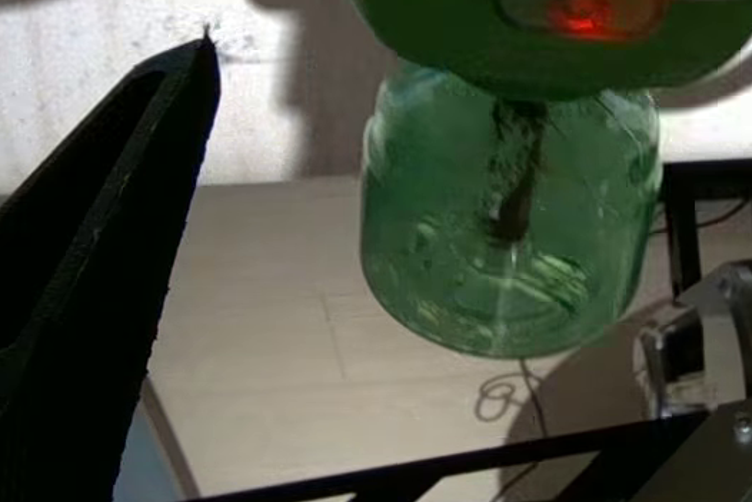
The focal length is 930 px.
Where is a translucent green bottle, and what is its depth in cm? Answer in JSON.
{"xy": [511, 183], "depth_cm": 13.2}
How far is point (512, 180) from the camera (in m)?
0.132
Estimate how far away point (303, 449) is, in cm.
177.7
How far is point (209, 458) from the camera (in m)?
1.782
